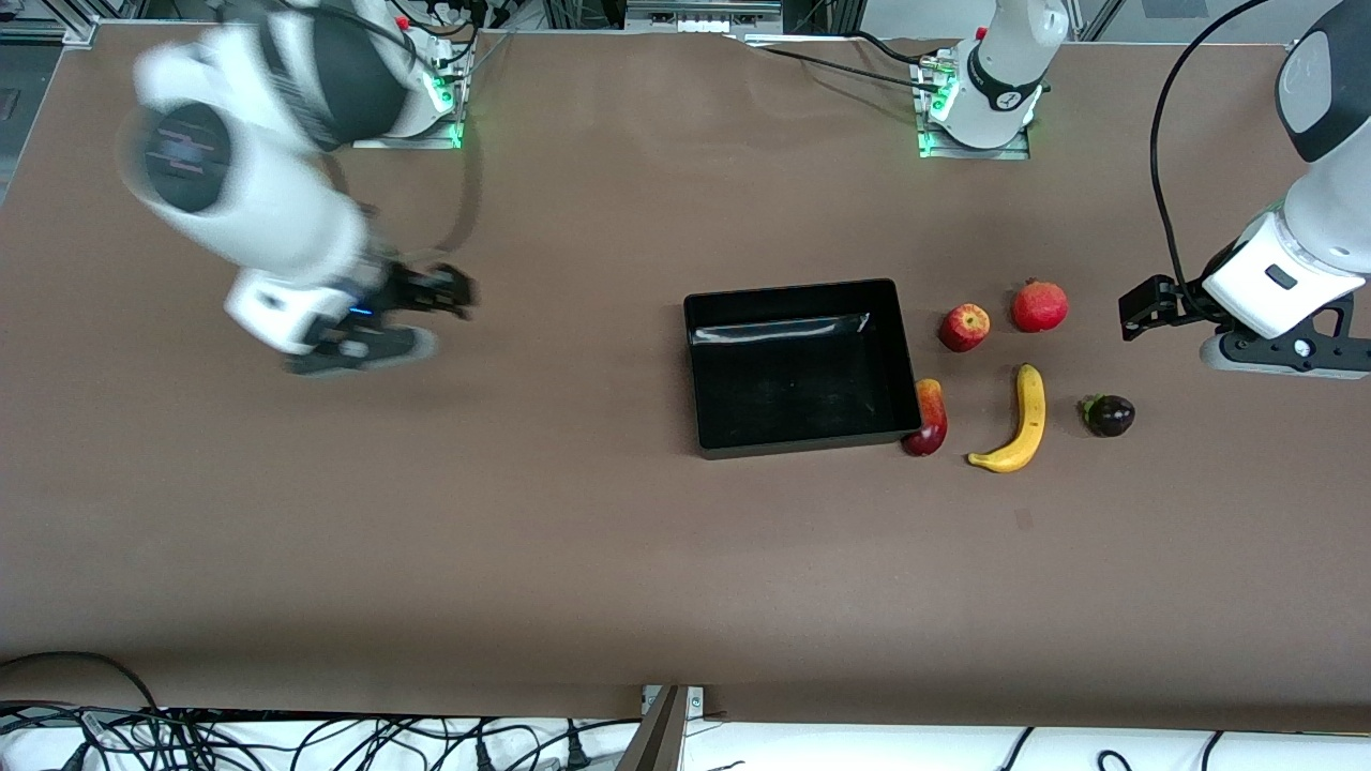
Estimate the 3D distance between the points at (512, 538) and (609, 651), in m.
0.217
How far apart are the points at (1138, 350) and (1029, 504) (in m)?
0.327
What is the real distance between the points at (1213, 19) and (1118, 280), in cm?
190.6
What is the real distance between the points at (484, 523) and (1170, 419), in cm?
107.2
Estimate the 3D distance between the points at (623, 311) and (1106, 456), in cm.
79.0
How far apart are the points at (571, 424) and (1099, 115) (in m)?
1.105
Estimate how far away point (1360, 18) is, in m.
0.450
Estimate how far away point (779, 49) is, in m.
1.287
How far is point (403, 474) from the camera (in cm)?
106.6
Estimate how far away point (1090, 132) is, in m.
1.266
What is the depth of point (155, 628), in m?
0.995
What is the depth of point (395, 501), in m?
1.049
